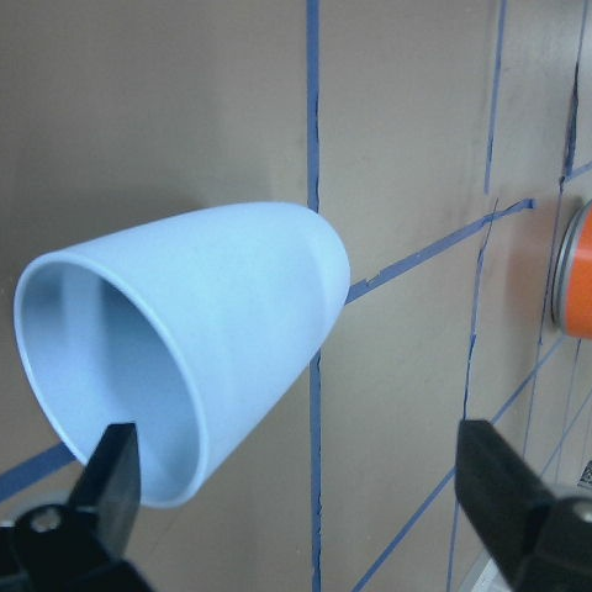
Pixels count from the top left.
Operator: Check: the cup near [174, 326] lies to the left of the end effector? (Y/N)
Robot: Y.
